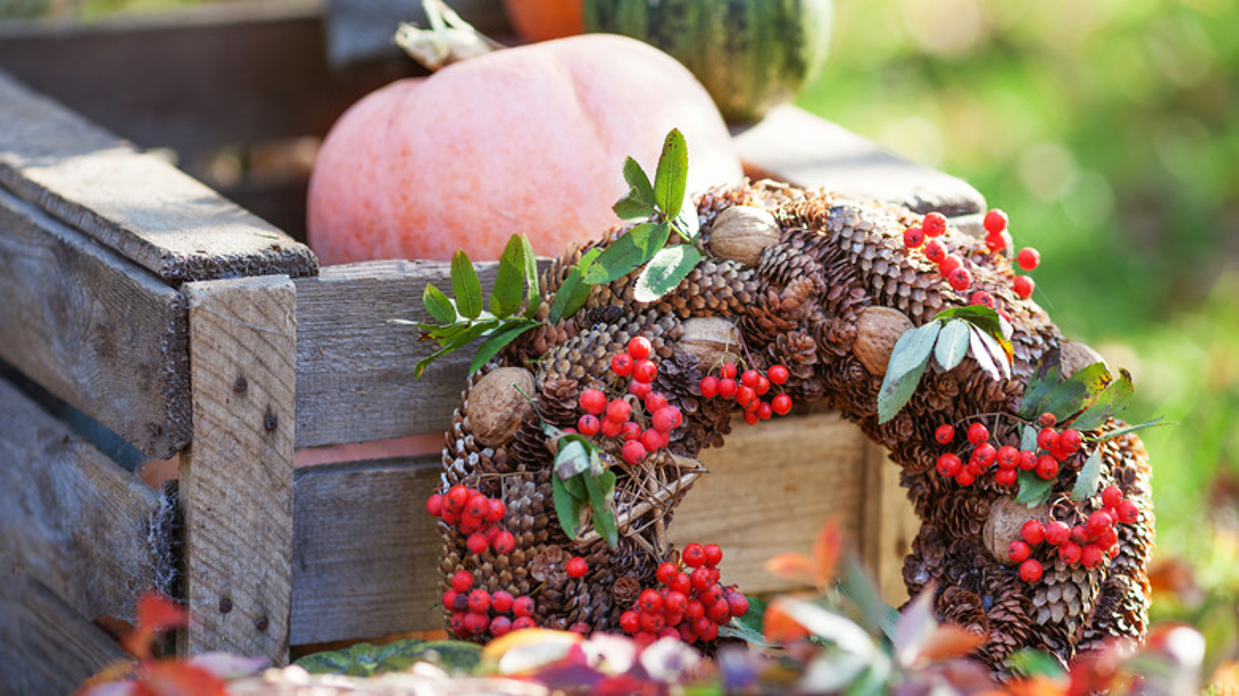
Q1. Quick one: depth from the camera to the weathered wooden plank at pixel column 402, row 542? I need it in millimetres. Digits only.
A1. 1027

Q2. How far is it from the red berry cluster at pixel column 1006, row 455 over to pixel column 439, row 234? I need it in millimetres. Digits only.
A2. 318

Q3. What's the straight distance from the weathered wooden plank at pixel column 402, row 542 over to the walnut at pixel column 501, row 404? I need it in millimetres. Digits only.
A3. 143

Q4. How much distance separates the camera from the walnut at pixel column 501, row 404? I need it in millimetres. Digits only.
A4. 918

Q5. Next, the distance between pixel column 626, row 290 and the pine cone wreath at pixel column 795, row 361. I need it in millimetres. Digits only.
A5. 84

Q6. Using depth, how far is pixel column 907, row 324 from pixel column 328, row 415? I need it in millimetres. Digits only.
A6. 283

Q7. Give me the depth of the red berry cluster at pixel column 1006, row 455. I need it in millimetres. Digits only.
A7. 903

